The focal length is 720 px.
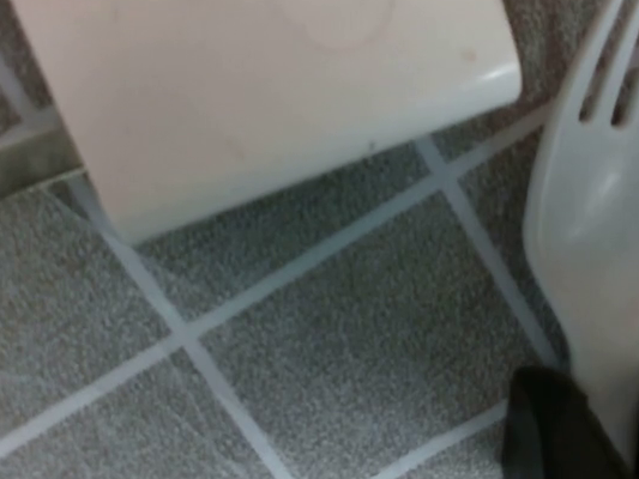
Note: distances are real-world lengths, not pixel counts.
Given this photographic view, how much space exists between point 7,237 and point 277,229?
0.044 meters

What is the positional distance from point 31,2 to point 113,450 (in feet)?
0.254

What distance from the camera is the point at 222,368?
0.412 feet

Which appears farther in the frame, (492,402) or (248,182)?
(492,402)

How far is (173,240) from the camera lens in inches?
4.78

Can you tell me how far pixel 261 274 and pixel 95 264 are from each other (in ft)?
0.091

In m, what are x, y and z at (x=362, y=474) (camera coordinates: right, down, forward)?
(0.008, 0.042, 0.131)

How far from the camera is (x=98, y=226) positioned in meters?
0.120

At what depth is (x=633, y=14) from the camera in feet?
0.390

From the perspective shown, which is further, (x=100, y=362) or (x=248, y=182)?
(x=100, y=362)

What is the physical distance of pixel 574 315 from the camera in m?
0.121

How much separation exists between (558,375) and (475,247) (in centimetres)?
2.6

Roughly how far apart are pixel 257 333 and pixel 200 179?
0.047m

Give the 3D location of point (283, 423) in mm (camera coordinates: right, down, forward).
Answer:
(-6, 33, 128)

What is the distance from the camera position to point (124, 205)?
84mm

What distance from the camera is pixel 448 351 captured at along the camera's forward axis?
5.02 inches

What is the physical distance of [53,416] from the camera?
124mm

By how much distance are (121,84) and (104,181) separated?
1.1 cm

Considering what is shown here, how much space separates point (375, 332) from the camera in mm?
127

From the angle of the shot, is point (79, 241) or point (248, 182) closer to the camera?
point (248, 182)

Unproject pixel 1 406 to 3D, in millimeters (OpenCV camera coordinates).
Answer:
(-53, 28, 123)
